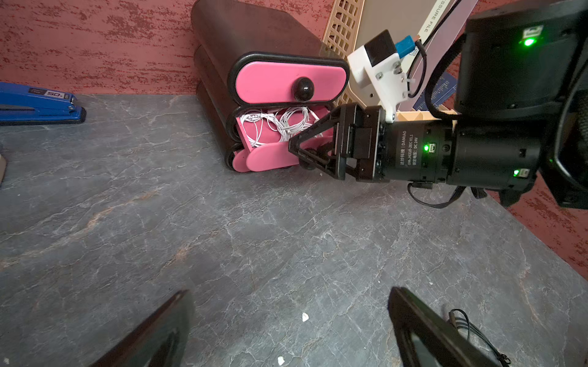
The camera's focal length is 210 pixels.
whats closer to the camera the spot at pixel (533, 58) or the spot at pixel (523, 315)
The spot at pixel (533, 58)
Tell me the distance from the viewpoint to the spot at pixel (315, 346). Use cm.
23.5 centimeters
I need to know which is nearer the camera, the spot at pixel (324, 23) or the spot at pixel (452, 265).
The spot at pixel (452, 265)
